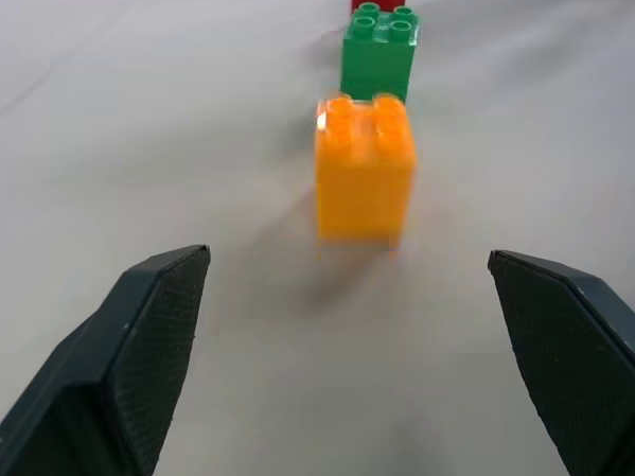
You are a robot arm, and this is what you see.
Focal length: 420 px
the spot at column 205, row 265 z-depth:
99 millimetres
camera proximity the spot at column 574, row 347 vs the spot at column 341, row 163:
the spot at column 574, row 347
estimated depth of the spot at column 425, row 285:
139 millimetres
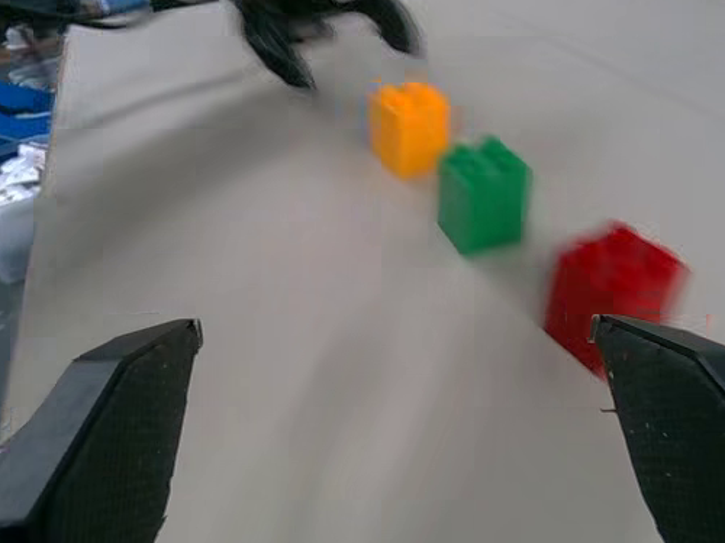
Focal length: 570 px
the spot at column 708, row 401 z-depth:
69 millimetres
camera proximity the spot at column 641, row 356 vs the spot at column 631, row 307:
the spot at column 641, row 356
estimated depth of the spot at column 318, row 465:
179 millimetres
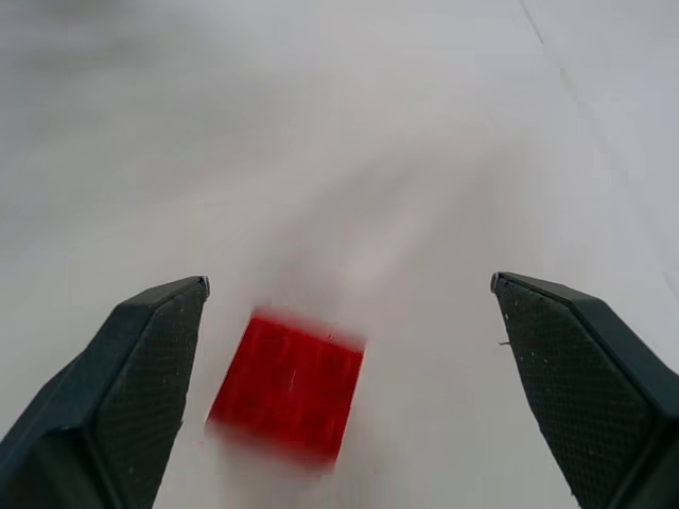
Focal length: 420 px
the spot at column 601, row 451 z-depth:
65 millimetres
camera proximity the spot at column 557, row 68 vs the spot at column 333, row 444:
the spot at column 333, row 444
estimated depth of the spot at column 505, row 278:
99 millimetres
